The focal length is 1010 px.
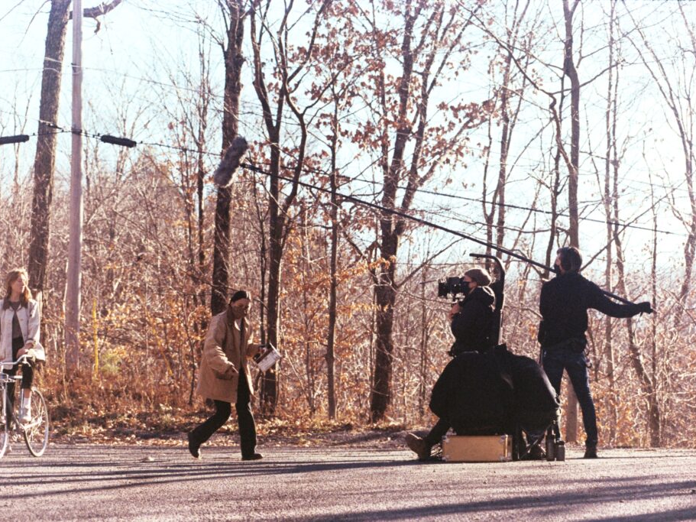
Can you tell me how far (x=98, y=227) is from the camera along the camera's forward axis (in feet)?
152

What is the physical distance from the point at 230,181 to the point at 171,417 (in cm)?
437

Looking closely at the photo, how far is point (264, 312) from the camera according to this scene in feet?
81.4

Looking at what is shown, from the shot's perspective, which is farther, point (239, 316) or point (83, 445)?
point (83, 445)

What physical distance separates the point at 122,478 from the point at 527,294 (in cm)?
3511

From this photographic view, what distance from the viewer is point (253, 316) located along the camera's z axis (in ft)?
90.8

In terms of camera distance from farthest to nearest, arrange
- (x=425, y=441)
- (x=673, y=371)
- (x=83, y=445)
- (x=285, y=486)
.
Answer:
1. (x=673, y=371)
2. (x=83, y=445)
3. (x=425, y=441)
4. (x=285, y=486)

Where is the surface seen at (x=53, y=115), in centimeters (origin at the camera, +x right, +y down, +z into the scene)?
(-679, -336, 2312)

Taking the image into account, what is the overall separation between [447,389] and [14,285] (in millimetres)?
4792

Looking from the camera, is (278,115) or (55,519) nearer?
(55,519)

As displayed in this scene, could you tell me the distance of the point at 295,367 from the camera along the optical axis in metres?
24.8

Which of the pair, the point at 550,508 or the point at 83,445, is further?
the point at 83,445

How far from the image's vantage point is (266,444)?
52.6 ft

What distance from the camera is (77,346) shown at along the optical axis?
781 inches

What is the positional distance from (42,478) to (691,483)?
5442 millimetres

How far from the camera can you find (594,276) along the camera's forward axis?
119 ft

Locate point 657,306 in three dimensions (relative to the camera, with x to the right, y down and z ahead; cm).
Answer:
(1066, 155, 3488)

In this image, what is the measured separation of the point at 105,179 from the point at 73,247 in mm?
27341

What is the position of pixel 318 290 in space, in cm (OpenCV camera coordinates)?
(-66, 66, 2279)

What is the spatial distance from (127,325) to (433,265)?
29.8 feet

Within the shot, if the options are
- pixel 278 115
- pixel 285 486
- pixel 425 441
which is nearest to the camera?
pixel 285 486

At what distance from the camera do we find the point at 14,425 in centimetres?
1125

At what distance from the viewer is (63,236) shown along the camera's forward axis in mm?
46722
